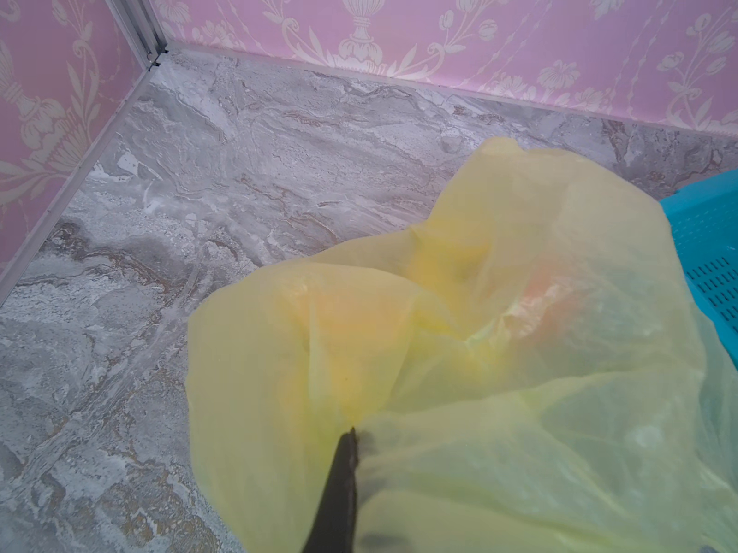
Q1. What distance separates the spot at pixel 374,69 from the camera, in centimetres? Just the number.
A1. 46.1

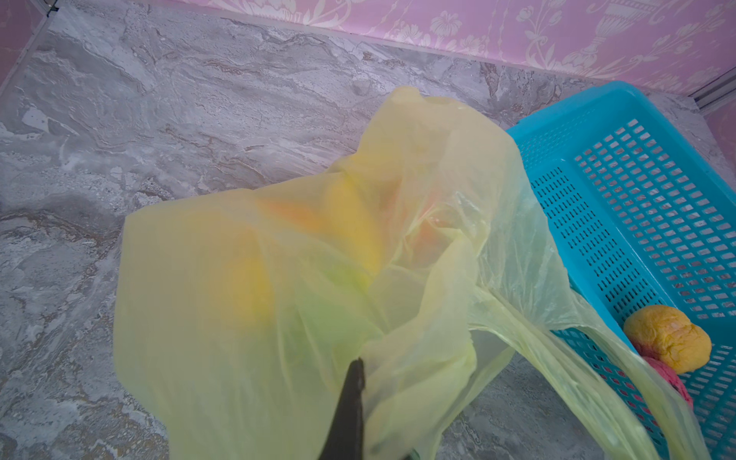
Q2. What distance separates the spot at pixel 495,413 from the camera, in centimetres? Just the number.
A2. 27.4

